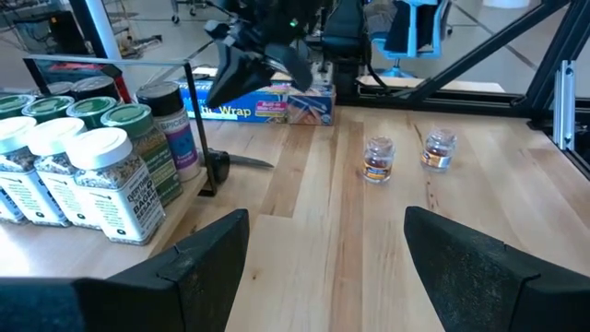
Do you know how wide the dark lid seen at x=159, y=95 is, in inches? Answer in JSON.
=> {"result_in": 1.5}
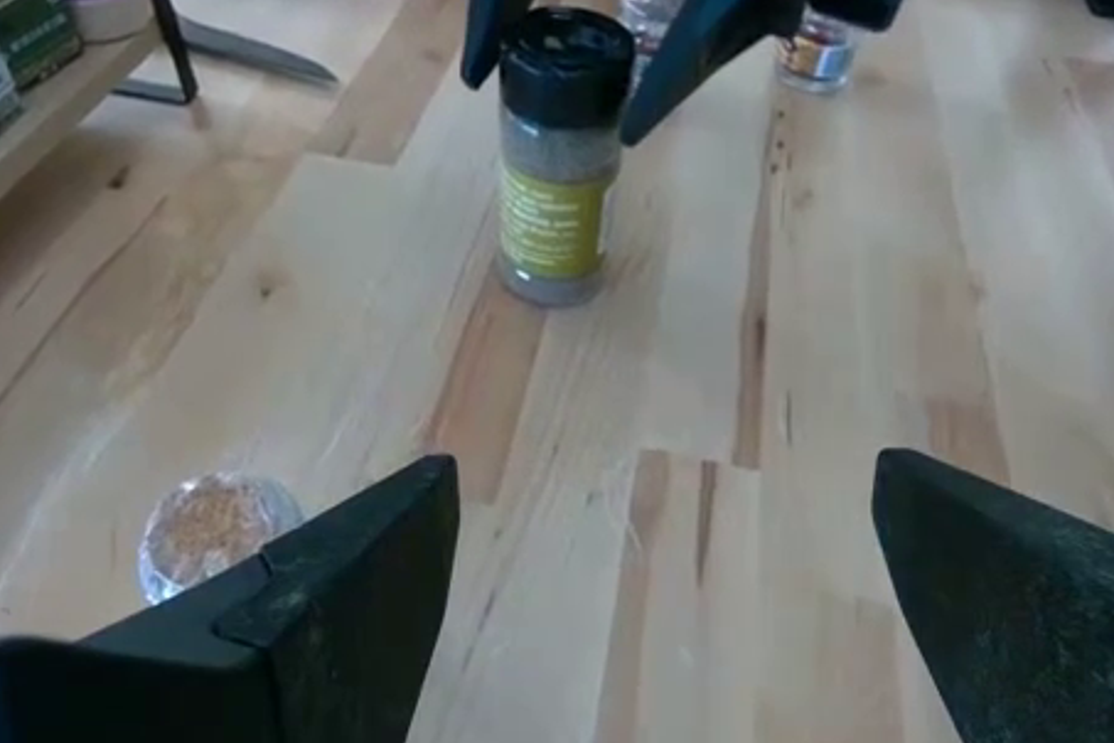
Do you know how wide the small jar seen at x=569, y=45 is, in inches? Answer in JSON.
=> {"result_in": 1.6}
